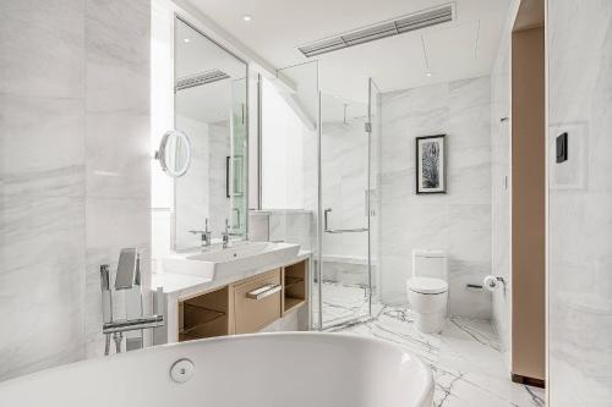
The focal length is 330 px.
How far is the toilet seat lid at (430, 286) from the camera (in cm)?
299.6
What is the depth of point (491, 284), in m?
2.502
